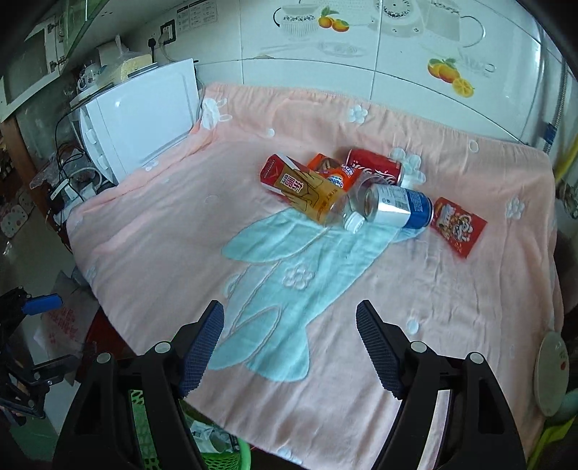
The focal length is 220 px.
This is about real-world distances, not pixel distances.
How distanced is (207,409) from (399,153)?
49.9cm

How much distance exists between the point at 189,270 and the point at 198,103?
0.462 metres

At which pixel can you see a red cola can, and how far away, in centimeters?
[375,169], 37.1 centimeters

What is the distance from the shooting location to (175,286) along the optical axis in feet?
0.907

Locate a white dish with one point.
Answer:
(551, 372)

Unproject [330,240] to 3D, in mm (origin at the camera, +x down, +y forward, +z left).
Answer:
(-9, 330, -63)

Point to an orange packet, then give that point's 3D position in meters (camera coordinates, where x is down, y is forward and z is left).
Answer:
(332, 171), at (-0.131, 0.372, -0.078)

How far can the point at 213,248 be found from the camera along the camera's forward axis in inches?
12.50

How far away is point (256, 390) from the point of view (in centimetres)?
20.0

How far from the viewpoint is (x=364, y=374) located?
21.2 centimetres

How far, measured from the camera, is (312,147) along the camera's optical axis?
0.468m

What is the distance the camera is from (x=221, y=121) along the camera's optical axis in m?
0.519

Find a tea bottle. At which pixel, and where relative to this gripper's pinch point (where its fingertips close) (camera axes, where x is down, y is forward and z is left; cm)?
(307, 193), offset (-11.3, 18.6, -2.7)

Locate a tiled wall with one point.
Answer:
(361, 54)

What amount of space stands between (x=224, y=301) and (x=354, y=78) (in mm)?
461

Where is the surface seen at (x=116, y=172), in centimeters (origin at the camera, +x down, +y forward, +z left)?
(-16.4, 37.1, 38.5)

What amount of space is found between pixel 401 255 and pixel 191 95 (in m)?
0.595

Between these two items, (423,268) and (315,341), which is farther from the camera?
(423,268)

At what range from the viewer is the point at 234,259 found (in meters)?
0.307

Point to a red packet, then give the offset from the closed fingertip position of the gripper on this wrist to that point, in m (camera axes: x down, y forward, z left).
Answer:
(457,225), offset (-0.070, 0.159, -0.276)

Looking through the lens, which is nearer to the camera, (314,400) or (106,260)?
(314,400)

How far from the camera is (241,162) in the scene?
0.458 m

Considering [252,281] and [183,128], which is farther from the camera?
[183,128]
